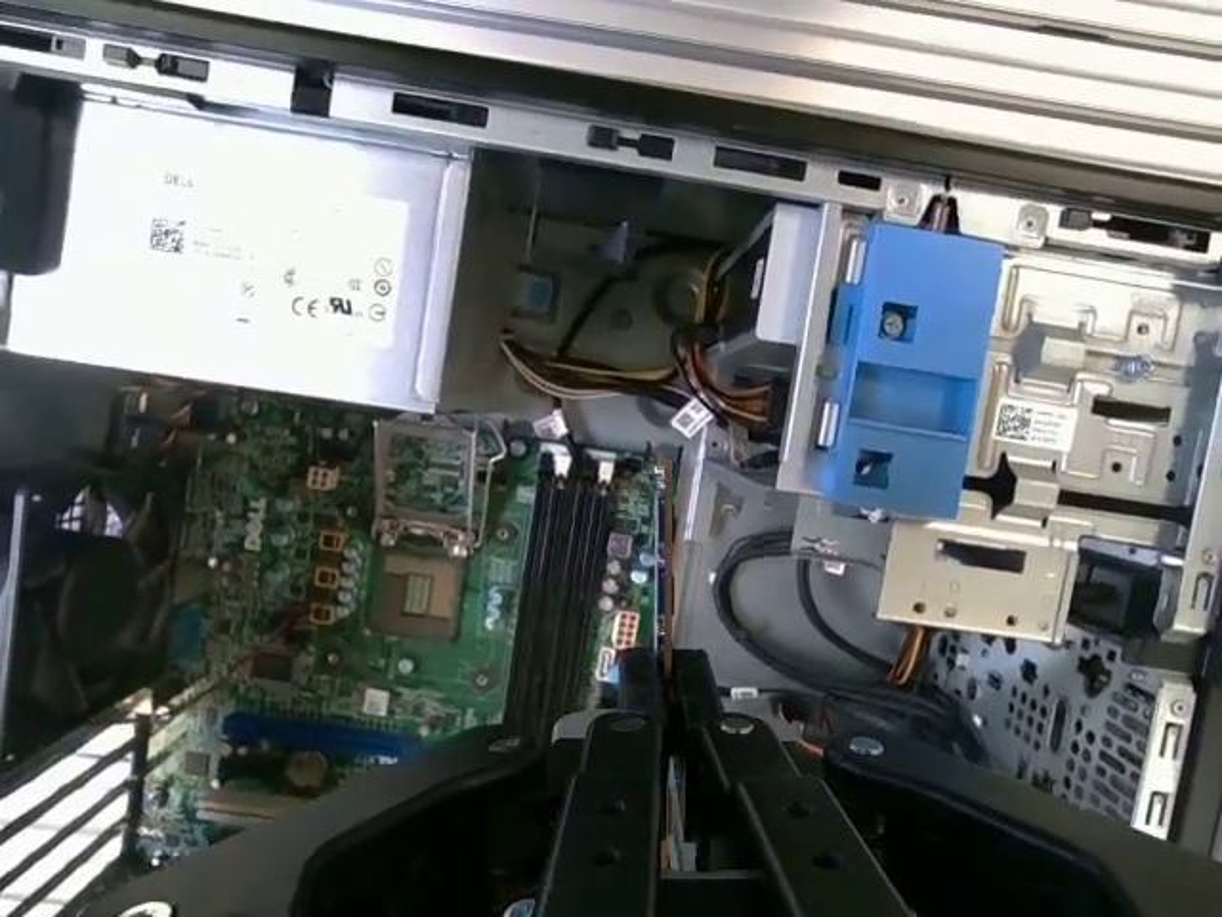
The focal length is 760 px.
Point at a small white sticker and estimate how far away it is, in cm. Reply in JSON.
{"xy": [1033, 425], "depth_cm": 23.1}
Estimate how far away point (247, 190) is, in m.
0.22
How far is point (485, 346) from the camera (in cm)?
30.6
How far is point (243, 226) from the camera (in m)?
0.22
